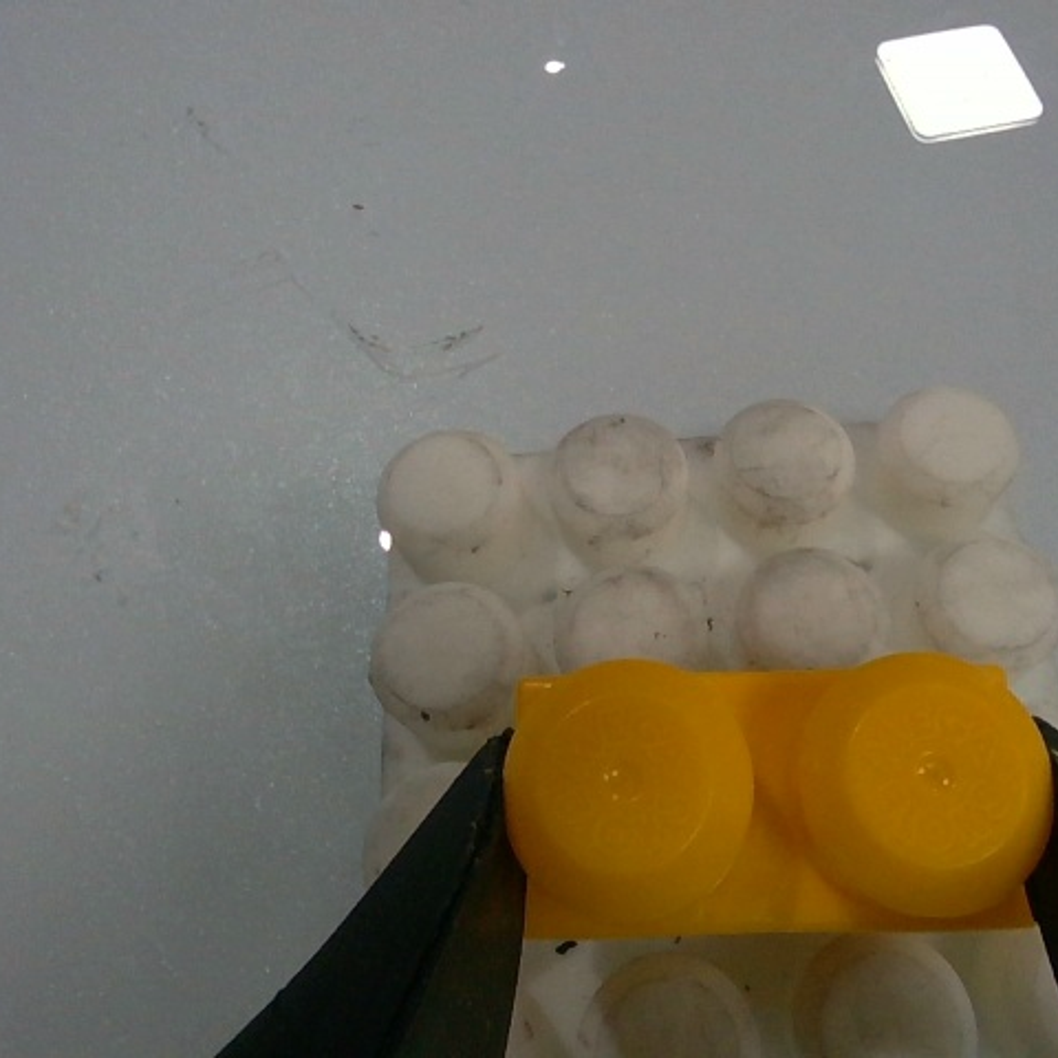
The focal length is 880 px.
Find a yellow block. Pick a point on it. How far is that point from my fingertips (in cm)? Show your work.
Where the fingertips would meet: at (739, 727), depth: about 10.2 cm
Yellow block: at (876, 794), depth: about 8.9 cm
Ahead = object depth - fingertip depth = 8.9 - 10.2 = -1.3 cm
Right of the fingertips: about 1.3 cm
Down from the fingertips: about 0.4 cm
Straight-line distance = sqrt(ahead^2 + right^2 + down^2) = sqrt((-1.3)^2 + 1.3^2 + 0.4^2) = 1.9 cm
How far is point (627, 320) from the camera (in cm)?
21.2
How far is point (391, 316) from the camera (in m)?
0.213
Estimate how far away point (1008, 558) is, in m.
0.149
